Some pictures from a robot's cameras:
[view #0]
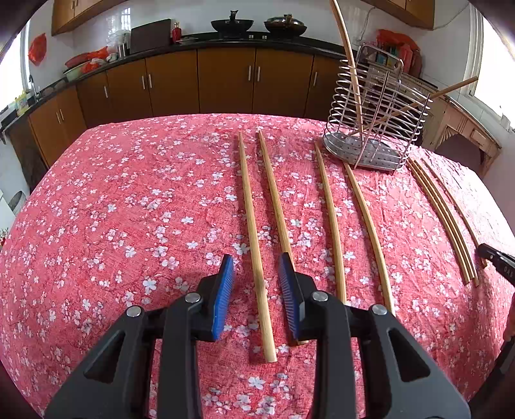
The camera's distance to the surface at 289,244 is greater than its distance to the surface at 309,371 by 0.06 meters.
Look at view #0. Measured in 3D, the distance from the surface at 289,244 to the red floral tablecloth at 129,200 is 0.17 meters.
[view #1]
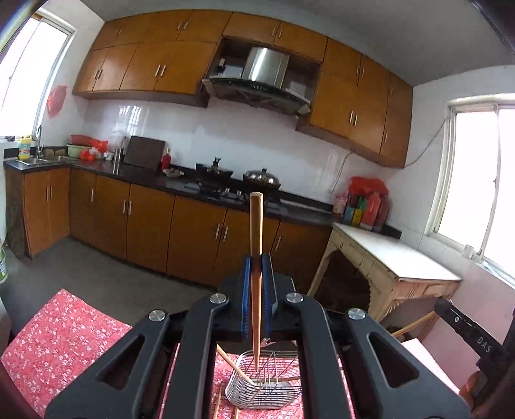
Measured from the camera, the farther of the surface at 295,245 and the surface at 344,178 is the surface at 344,178.
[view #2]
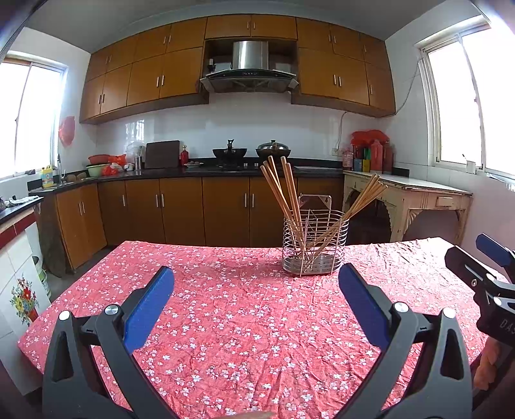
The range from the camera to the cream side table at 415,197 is 0.77 meters.
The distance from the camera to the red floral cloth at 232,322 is 0.29 meters.
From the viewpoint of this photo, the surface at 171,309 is 0.30 meters away.
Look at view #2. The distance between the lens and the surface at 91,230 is 1.42 meters.
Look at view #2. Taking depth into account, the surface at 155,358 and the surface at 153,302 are 0.21 meters apart.
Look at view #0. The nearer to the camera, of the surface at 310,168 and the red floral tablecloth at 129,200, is the red floral tablecloth at 129,200.
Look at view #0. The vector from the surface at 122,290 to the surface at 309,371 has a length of 0.15 meters.
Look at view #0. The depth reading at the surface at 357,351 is 0.10 meters.
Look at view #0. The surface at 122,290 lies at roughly 0.12 meters from the camera.
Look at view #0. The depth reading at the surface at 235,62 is 1.02 meters.
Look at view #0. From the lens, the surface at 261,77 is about 1.11 meters away.
